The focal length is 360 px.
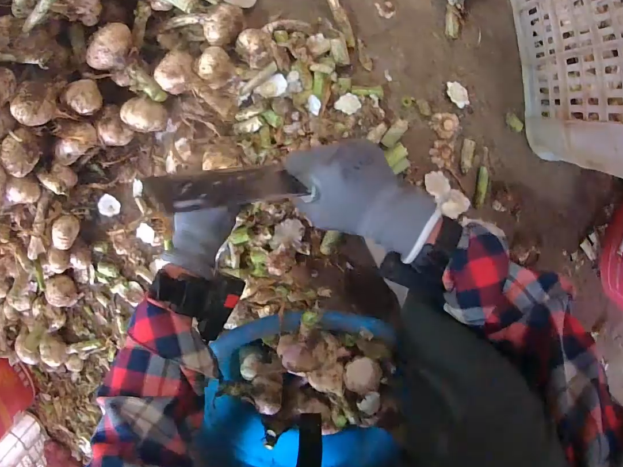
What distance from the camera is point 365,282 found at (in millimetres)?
510

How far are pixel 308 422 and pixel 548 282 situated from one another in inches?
13.78

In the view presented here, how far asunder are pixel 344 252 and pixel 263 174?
233 mm

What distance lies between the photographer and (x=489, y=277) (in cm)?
25.0

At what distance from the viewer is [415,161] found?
459 millimetres

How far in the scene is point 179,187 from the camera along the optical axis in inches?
9.41

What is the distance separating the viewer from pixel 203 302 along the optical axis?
0.32 metres

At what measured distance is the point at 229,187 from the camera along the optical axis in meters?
0.27

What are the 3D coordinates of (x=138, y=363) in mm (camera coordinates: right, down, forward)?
(-143, 110, 258)

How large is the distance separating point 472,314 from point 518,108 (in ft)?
1.14

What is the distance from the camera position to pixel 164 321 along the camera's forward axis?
0.27 meters

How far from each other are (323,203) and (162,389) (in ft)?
0.68

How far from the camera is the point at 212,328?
33.7cm

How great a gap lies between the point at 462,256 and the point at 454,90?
0.914ft

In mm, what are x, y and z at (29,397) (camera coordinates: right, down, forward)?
(-684, 410, 598)

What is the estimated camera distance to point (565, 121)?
339 millimetres

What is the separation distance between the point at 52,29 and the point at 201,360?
0.44 metres

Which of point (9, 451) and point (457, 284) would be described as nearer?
point (457, 284)

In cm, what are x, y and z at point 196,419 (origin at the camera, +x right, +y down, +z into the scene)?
(-10.6, 18.0, 29.2)
